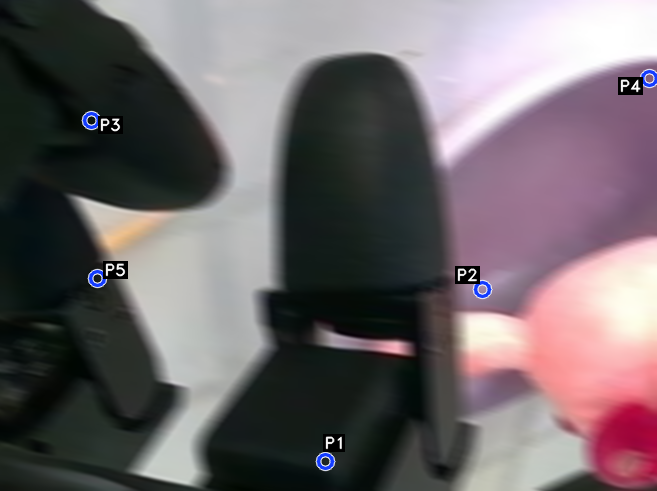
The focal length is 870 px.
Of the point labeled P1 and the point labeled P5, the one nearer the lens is the point labeled P1.
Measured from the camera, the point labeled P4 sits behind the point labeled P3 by 22.7 centimetres.
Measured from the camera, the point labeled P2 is 38.6 centimetres away.
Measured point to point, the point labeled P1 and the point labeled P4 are 26.1 centimetres apart.
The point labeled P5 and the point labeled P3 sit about 4.5 centimetres from each other.
